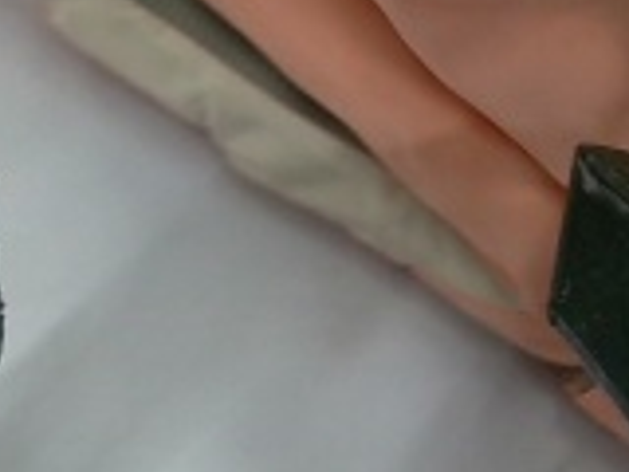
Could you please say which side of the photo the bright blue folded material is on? The folded material is orange-pink, not blue; it's at the upper right.
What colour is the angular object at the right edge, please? Very dark, nearly black
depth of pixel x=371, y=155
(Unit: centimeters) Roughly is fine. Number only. 15
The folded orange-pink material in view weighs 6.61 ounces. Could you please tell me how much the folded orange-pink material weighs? The folded orange-pink material weighs 6.61 ounces.
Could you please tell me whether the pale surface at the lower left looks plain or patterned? Plain, with soft shading
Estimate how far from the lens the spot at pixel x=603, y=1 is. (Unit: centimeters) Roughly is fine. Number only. 11
